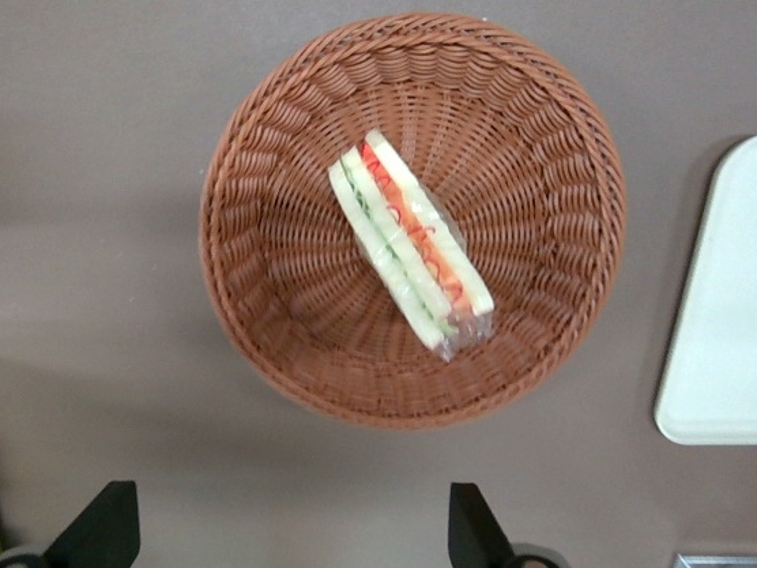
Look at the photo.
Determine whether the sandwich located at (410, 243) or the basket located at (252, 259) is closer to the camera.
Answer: The sandwich, by the look of it.
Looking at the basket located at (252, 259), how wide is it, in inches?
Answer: I'd say 11.3 inches.
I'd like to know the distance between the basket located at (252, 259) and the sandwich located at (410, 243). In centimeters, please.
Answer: Best guess: 13.6 centimeters.
